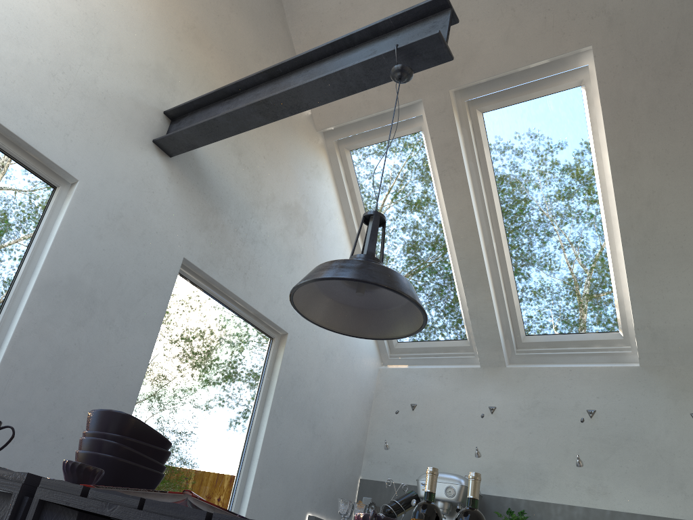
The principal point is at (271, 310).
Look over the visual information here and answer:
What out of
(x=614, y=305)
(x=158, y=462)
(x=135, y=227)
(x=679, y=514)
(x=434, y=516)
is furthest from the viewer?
(x=614, y=305)

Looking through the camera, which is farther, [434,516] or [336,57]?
[336,57]

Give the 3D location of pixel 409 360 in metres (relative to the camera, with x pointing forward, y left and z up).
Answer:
(4.64, -1.06, -0.39)

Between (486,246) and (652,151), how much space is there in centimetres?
108

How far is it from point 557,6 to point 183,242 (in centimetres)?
240

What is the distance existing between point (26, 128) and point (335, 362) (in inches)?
100

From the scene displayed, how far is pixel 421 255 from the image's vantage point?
172 inches

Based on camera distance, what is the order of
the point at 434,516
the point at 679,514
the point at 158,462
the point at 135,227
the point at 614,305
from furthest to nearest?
the point at 614,305 > the point at 679,514 > the point at 135,227 > the point at 434,516 > the point at 158,462

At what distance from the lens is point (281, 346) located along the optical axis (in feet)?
12.6

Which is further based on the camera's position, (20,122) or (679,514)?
(679,514)

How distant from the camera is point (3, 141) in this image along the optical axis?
2.51 metres

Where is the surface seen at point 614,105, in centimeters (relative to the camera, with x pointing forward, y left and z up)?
(321, -186, 111)

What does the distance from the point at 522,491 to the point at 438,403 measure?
835mm

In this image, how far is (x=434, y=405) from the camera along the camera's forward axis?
4.30 m

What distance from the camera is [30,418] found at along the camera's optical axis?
245cm

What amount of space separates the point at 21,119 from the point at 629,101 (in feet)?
10.0

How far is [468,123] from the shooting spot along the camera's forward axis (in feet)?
12.3

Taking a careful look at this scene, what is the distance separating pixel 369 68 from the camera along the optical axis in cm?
231

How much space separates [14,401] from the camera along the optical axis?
2403 millimetres

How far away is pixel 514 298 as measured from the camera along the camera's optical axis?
4.05 metres

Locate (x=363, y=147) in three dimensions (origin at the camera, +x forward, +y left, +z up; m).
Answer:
(4.31, -0.67, 1.19)

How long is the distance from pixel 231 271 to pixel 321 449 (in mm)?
1420

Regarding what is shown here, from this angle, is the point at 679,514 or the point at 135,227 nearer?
the point at 135,227
